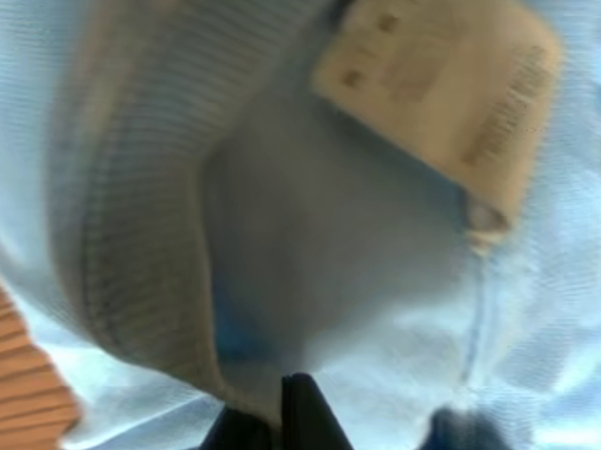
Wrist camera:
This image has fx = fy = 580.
Relative to the camera, is point <444, 139> nearer than point <25, 380>? (Y/N)
Y
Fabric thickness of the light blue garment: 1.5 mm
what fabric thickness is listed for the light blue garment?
The listed fabric thickness is 1.5 mm.
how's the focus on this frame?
It's soft and blurry across most of the frame.
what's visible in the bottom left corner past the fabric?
An orange-brown surface with darker lines, probably wood.
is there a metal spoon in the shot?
No, no spoon in view.
Quick one: depth of point <16, 98>, in millimetres?
132 millimeters
